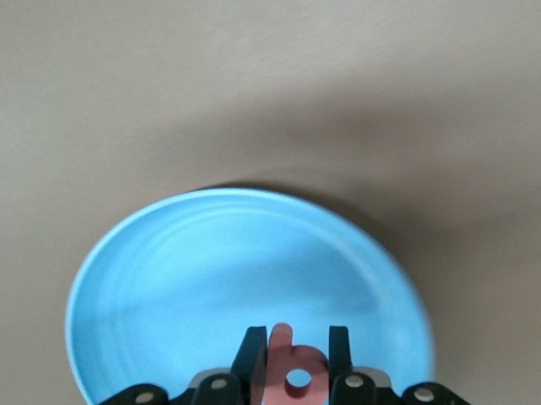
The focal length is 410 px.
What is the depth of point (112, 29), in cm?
19.9
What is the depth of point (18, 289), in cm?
24.5
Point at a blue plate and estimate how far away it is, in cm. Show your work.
Pixel: (205, 265)
Opposite edges: (69, 301), (411, 285)
Size in the image = √((411 - 69)² + (301 - 285)²) = 342 px
Real size ≈ 17.9 cm
Distance = focal length × real size / size in the image = 410 × 17.9 / 342 = 21.5 cm
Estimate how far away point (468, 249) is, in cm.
22.0
